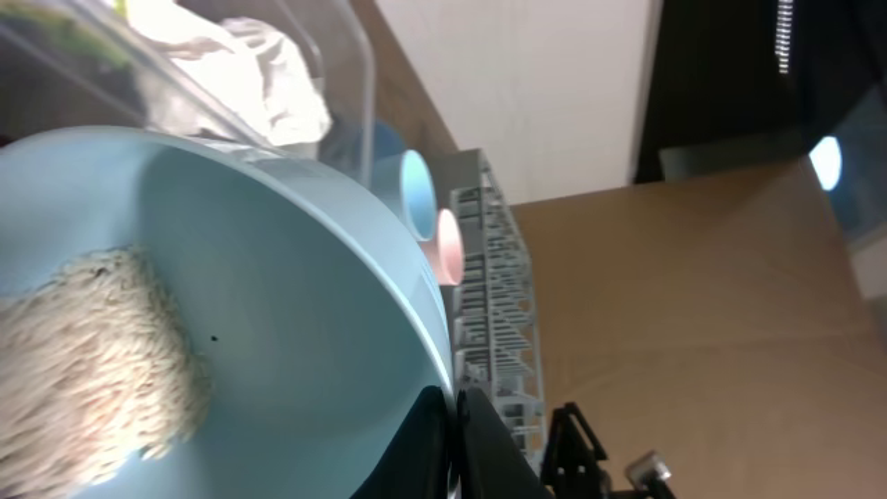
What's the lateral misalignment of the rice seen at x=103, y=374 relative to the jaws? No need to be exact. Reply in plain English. Something like 9 centimeters left.
